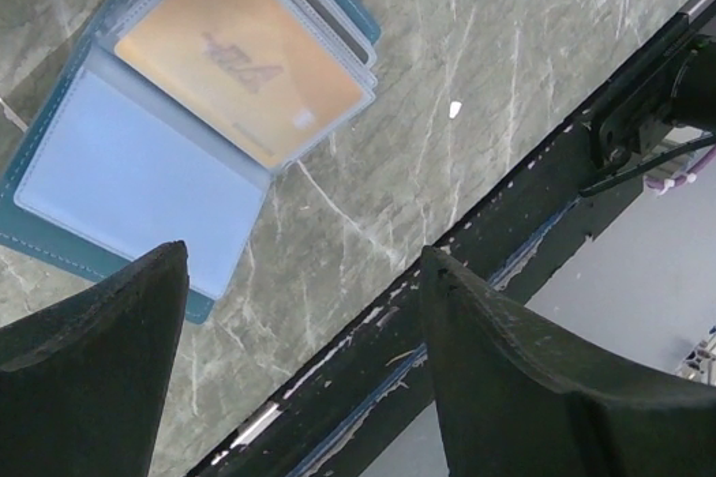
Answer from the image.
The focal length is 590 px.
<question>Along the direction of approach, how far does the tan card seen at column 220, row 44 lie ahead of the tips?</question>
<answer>9.3 cm</answer>
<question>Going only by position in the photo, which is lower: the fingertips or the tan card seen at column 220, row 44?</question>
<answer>The fingertips</answer>
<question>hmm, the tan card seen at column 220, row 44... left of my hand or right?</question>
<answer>Left</answer>
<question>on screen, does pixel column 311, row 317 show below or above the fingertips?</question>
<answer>Below</answer>
